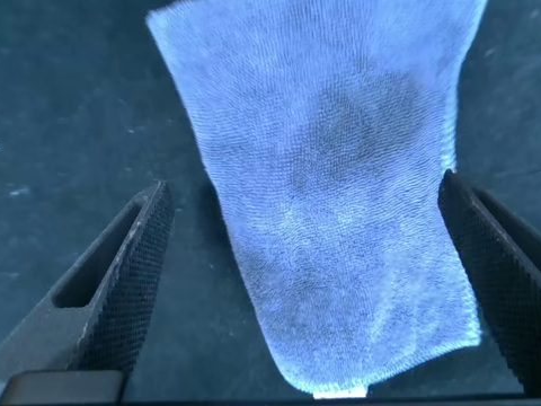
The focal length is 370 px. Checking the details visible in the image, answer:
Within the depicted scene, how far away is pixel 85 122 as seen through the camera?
0.14 meters

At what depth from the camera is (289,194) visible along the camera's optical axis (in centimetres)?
12.9

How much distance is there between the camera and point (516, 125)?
0.16 m

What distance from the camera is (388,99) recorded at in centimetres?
12.7

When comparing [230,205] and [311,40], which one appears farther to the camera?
[230,205]

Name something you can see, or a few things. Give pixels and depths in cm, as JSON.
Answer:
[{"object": "towel", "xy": [339, 193], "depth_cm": 13.6}]

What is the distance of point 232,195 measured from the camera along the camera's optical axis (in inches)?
5.36

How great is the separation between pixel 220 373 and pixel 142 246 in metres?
0.12

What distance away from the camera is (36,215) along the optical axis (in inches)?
6.07

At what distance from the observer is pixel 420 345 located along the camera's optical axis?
0.17 m

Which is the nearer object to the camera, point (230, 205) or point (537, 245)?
point (537, 245)

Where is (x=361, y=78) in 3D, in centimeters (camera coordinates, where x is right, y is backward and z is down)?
(3.0, -12.0, -4.1)

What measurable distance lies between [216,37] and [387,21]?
0.06m

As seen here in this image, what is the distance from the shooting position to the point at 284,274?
146mm

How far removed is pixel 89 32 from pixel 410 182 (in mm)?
136

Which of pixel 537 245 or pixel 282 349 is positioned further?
pixel 282 349

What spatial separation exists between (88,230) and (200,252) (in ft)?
0.16

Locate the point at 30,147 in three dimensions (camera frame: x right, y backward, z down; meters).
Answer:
(-0.095, -0.145, -0.022)
